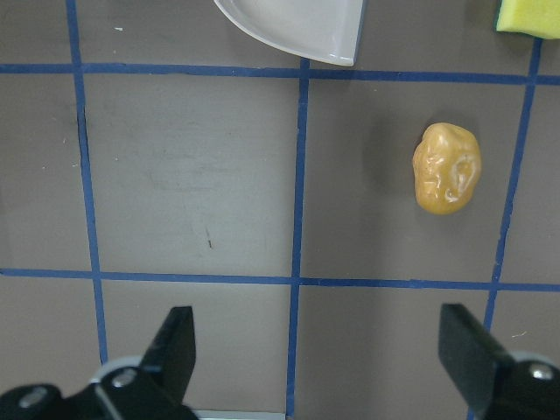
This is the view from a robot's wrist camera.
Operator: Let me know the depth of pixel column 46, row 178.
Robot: 45.8 centimeters.
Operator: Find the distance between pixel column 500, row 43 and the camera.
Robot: 42.1 centimeters.
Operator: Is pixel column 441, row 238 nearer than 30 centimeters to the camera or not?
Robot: No.
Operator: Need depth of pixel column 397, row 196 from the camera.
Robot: 46.3 centimeters.
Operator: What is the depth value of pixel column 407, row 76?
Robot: 42.9 centimeters.
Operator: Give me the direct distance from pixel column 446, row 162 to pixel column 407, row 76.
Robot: 10.3 centimeters.
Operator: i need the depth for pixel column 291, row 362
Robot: 52.1 centimeters.
